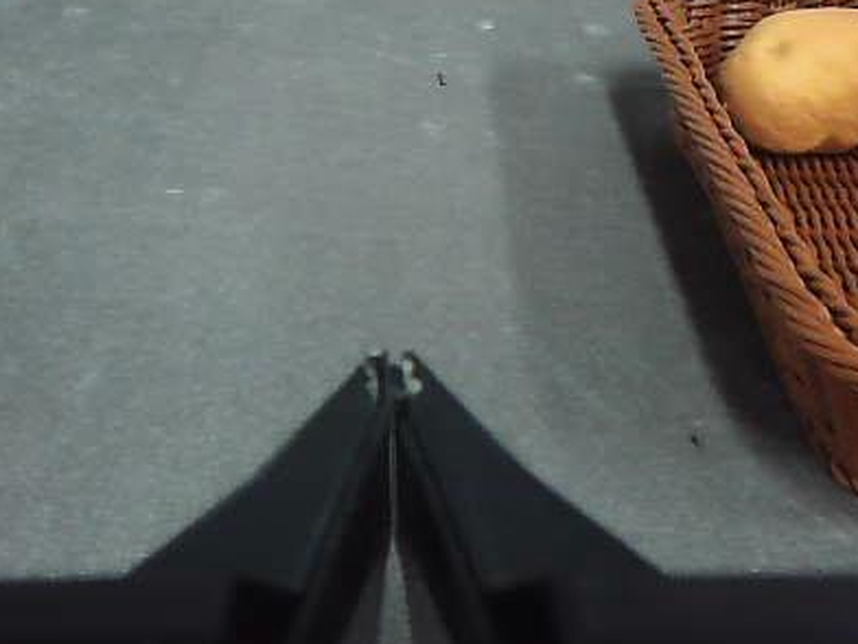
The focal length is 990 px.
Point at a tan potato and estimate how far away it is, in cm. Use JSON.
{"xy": [817, 79], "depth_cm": 39.8}
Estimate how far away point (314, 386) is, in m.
0.298
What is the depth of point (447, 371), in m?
0.308
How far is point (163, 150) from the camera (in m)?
0.415
